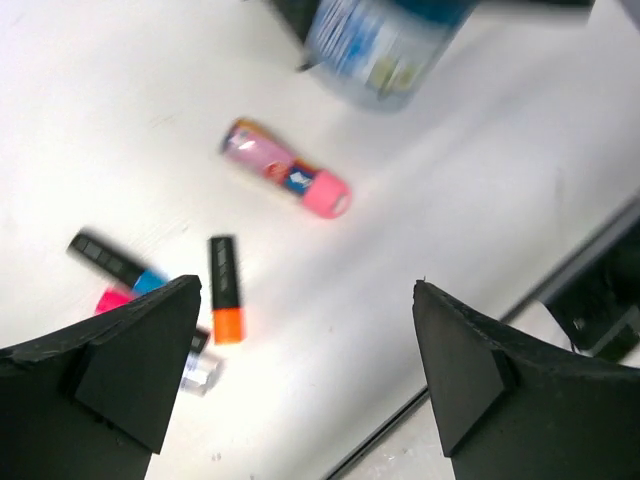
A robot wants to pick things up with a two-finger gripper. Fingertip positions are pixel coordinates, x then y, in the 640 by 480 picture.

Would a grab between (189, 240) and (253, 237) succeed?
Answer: No

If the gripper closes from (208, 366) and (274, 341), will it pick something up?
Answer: No

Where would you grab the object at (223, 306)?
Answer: [[200, 290], [251, 285]]

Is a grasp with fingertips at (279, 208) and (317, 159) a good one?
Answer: Yes

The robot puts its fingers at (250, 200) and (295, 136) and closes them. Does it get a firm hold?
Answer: Yes

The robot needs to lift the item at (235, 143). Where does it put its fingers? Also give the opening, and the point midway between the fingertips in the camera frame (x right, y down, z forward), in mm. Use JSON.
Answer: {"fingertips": [[270, 196], [299, 153]], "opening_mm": 54, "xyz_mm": [-35, -70, 400]}

